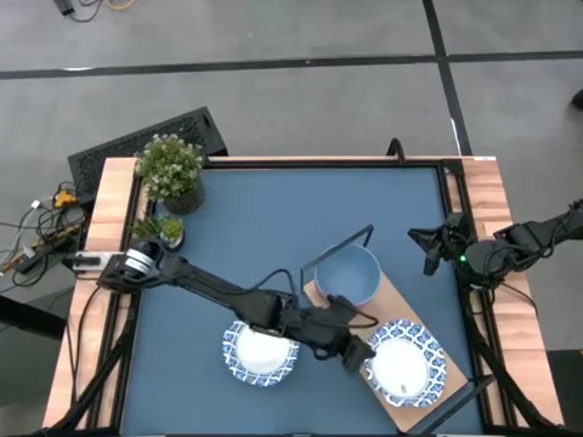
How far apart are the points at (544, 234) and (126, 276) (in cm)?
80.4
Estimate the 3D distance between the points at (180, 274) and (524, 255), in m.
0.65
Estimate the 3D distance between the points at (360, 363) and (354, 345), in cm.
3.2
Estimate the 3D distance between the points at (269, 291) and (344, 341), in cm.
18.4
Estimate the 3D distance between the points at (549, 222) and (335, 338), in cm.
49.7
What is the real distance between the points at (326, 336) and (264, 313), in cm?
12.1
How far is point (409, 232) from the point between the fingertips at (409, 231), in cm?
1.3
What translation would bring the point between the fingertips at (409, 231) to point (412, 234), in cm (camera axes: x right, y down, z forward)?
0.1, 0.8, -1.6
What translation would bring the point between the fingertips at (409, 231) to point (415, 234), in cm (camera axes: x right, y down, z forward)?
0.6, 0.7, -2.7
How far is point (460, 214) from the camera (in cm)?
80.9
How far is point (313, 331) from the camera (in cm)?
64.7
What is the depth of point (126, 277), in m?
0.68
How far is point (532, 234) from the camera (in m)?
0.76
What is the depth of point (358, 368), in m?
0.69
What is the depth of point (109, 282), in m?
0.88
